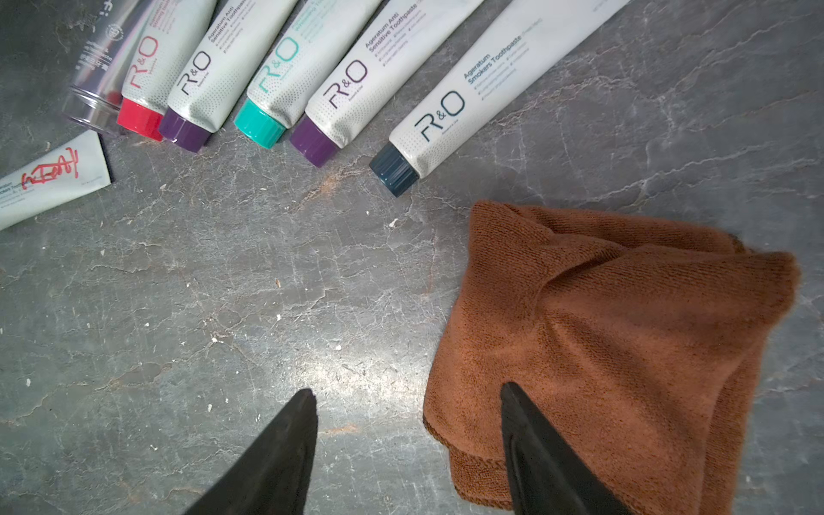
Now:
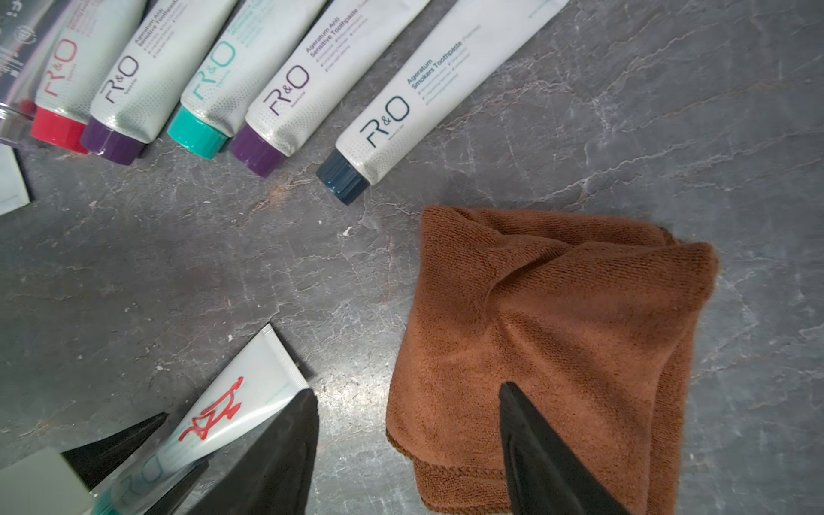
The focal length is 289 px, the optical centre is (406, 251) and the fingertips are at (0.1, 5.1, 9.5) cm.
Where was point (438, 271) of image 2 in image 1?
[488, 265]
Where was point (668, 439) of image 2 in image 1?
[725, 457]
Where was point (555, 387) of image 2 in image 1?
[602, 391]
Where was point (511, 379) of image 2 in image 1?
[555, 379]
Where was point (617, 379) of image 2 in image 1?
[671, 389]
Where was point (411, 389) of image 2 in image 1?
[452, 379]
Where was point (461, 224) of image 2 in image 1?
[513, 220]
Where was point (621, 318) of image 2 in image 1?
[681, 326]
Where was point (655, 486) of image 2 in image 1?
[706, 504]
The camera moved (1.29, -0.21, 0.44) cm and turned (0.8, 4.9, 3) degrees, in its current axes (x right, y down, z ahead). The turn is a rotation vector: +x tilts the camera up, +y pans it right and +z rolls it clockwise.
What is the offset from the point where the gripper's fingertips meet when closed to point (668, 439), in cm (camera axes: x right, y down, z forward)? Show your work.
Match in image 1: (725, 457)
Lens distortion: small, but non-square pixels can throw off triangulation
Estimated depth ≈ 16.1 cm
Right of the camera ≈ 14.7 cm
Down from the camera ≈ 9.8 cm
Offset = (right, down, depth) - fingertips = (14.7, 9.8, 16.1) - (0.1, 5.1, 9.5) = (14.6, 4.7, 6.6) cm
Would the fingertips close on that exact spot? no
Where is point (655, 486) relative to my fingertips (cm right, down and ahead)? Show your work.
Match in image 1: (706, 504)
Lens distortion: small, but non-square pixels can throw off triangulation
Estimated depth ≈ 16.6 cm
Right of the camera ≈ 14.4 cm
Down from the camera ≈ 12.6 cm
Offset = (right, down, depth) - fingertips = (14.4, 12.6, 16.6) - (0.1, 5.1, 9.5) = (14.3, 7.5, 7.1) cm
Would the fingertips close on that exact spot? no
